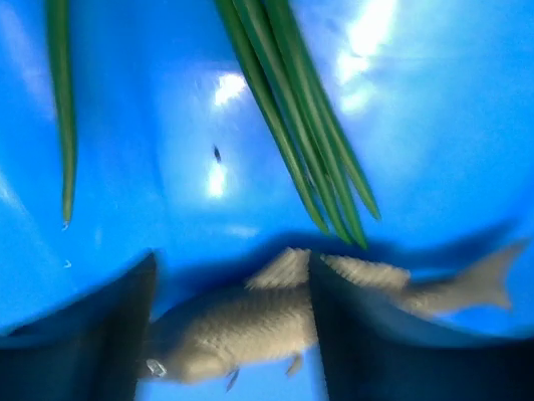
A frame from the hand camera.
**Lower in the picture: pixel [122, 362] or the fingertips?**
Pixel [122, 362] is lower in the picture.

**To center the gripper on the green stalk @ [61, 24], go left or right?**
For the green stalk @ [61, 24], it's left.

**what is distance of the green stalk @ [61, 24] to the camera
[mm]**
Somewhere near 107 mm.

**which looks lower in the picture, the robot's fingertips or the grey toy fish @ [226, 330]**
The grey toy fish @ [226, 330] is lower in the picture.

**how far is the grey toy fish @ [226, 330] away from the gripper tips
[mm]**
Around 49 mm to the grey toy fish @ [226, 330].

